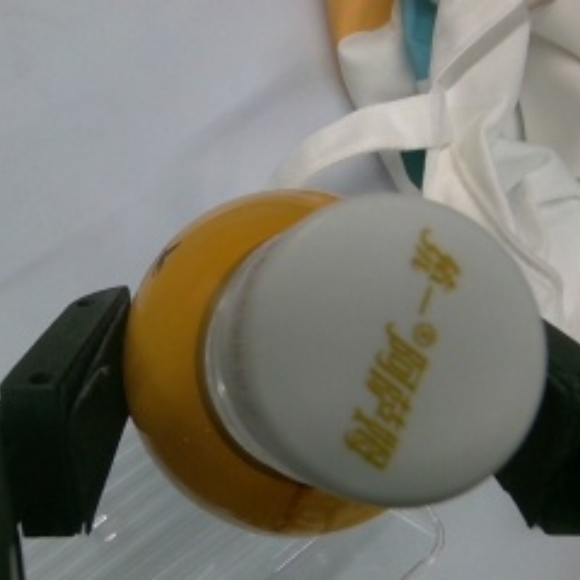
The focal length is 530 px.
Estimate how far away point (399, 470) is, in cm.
5.2
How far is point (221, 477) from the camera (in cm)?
7.7
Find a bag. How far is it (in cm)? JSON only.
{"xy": [571, 107], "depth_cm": 30.9}
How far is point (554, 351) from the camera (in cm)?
7.8
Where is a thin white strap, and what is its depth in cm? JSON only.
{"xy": [397, 126], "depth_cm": 23.9}
